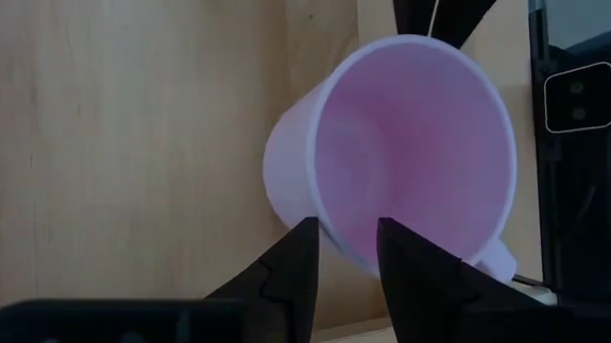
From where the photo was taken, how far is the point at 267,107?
0.193 metres

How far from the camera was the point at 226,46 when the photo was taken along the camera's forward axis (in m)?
0.188

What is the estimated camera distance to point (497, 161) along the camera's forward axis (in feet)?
0.443

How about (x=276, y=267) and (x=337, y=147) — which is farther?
(x=337, y=147)

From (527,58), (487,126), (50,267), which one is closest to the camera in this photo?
(487,126)

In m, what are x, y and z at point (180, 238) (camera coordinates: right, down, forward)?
(-0.063, 0.034, 0.176)

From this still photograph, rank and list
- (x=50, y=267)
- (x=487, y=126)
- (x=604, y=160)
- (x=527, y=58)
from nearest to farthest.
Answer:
(x=487, y=126) → (x=50, y=267) → (x=604, y=160) → (x=527, y=58)

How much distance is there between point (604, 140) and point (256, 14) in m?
0.238

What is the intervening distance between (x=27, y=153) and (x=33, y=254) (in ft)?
0.149

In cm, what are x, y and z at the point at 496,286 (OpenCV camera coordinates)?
(3.6, 2.1, 6.2)

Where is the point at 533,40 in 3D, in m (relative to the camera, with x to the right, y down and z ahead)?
(0.179, -0.103, 0.262)

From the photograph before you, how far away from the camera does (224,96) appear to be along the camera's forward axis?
0.186 meters

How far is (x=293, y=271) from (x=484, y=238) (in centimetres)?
9.3

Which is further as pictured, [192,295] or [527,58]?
[527,58]

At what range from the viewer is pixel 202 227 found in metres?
0.180

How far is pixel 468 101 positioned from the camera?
13.6 centimetres

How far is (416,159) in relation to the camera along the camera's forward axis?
0.168m

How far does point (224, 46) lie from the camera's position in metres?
0.188

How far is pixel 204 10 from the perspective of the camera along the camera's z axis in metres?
0.185

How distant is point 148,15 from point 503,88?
238 millimetres

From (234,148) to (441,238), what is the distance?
0.370 ft

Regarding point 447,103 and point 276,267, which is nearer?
point 276,267

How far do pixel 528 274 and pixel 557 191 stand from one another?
68mm
